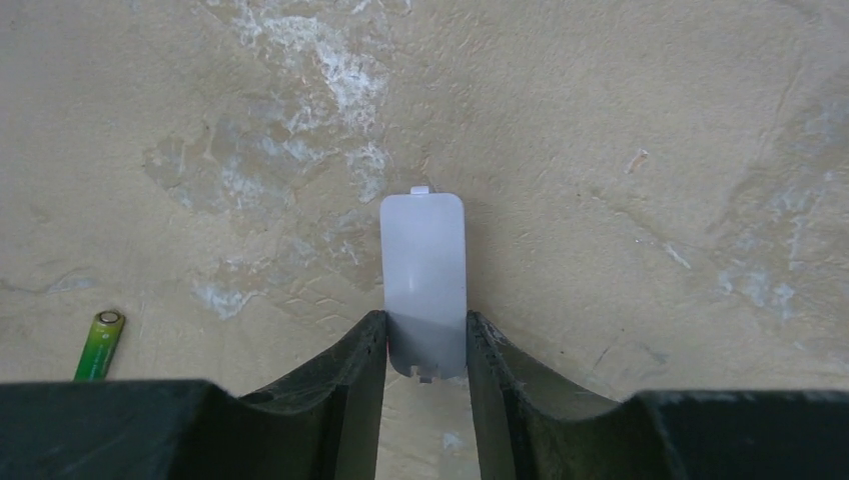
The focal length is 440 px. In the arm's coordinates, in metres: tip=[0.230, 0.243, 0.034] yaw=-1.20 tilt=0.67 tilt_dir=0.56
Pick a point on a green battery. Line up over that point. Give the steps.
Green battery: at (107, 325)
Where the gripper would land: (427, 322)
Error right in the image: about -0.138 m
Error up in the image: about -0.012 m
Image right, in the arm's axes = (cos(yaw), sin(yaw)) = (cos(-1.20), sin(-1.20)) = (0.362, -0.932)
Image up, in the arm's axes = (-sin(yaw), cos(yaw)) = (0.932, 0.362)
Move = error right * image right + error up * image up = -0.138 * (0.362, -0.932) + (-0.012) * (0.932, 0.362) = (-0.061, 0.124) m
New position = tip + move = (0.230, 0.243) + (-0.061, 0.124) = (0.169, 0.367) m
Length of the move = sqrt((-0.061)^2 + 0.124^2) = 0.138 m
Already lined up (within 0.02 m)? 0.138 >= 0.02, so no
